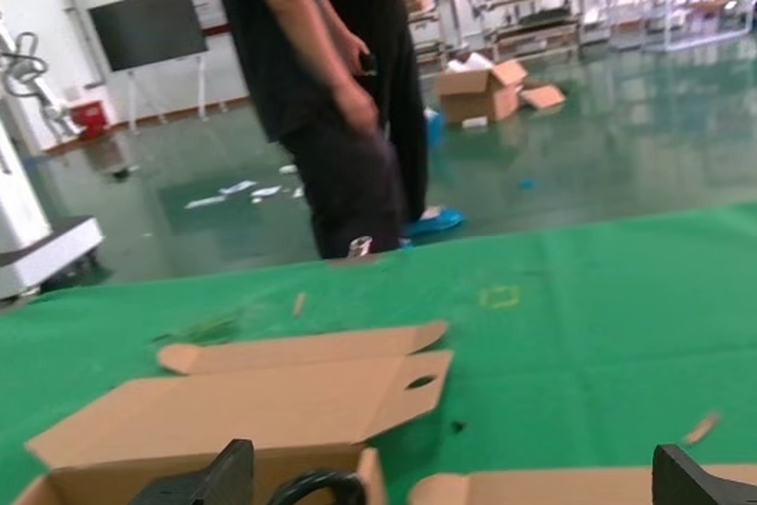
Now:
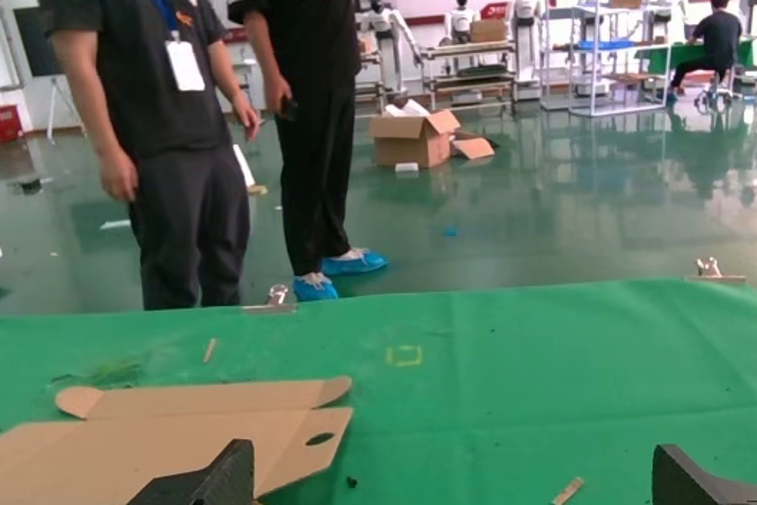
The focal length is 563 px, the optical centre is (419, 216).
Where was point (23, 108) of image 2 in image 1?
[107, 103]
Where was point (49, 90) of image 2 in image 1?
[127, 84]
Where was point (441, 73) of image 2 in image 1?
[502, 24]
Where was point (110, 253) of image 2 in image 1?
[198, 231]
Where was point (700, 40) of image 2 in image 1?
out of view
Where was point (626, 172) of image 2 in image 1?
[708, 107]
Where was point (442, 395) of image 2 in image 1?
[545, 334]
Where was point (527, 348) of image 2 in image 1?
[633, 281]
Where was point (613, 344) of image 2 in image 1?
[731, 271]
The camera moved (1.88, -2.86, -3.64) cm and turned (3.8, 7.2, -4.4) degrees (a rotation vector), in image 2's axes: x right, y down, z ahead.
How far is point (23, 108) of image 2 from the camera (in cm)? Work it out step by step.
In image 1: (107, 103)
Lens distortion: small
Corrected for the turn = (107, 103) rotated by (-3.8, -7.2, 4.4) degrees = (21, 106)
Parallax in x = 21 - 23 = -2 px, too small to triangulate
Depth by eye: about 625.1 cm
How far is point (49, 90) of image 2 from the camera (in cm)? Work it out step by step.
In image 1: (127, 84)
Lens distortion: small
Corrected for the turn = (127, 84) rotated by (-3.8, -7.2, 4.4) degrees = (47, 88)
Parallax in x = 47 - 49 = -2 px, too small to triangulate
Depth by eye: about 612.1 cm
